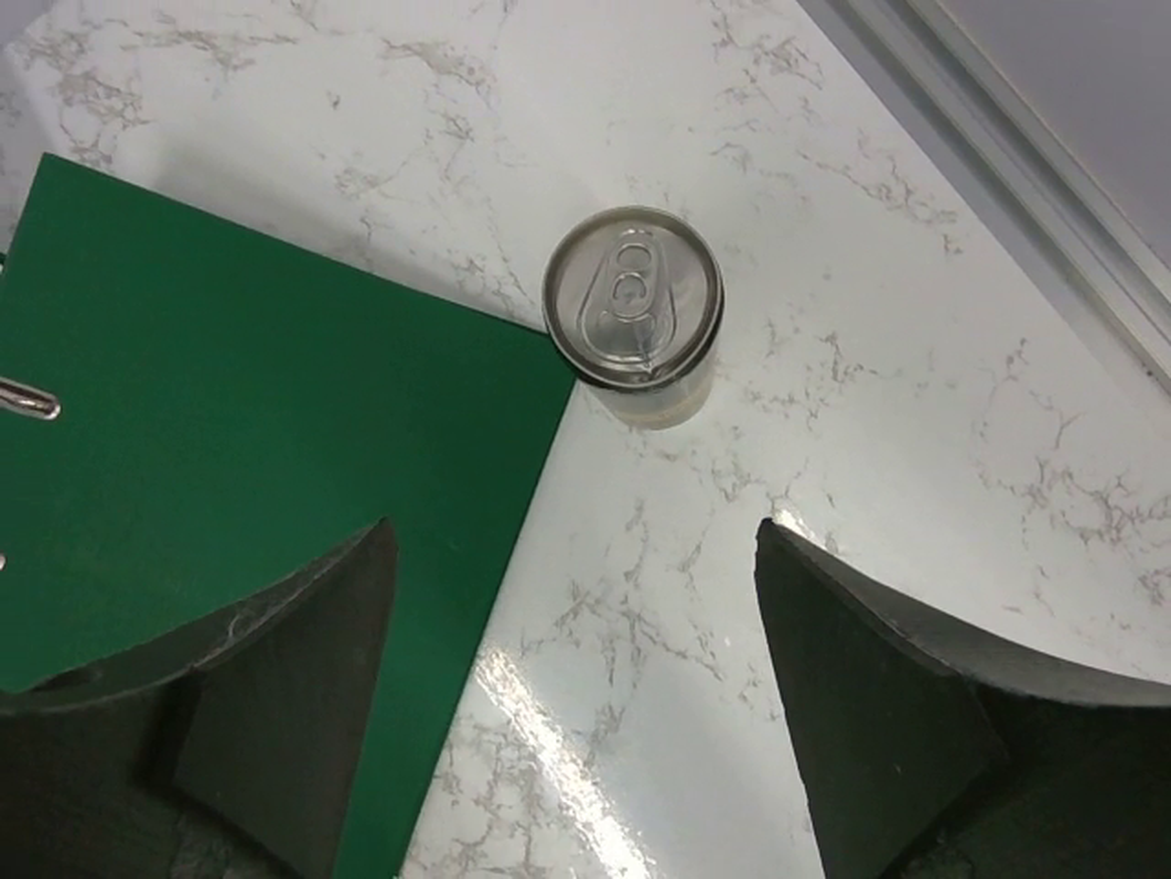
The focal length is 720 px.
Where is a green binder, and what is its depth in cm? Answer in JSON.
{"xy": [266, 401], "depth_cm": 35.5}
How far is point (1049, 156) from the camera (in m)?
0.342
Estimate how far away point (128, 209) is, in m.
0.348
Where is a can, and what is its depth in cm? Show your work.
Pixel: (632, 297)
Edge pixels: (544, 302), (718, 329)
Apparent size = sqrt((718 - 544)^2 + (329 - 302)^2) = 176 px
Physical size ≈ 5.3 cm
Distance from the camera = focal length * physical size / apparent size = 720 * 5.3 / 176 = 21.7 cm
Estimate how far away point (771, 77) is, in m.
0.356
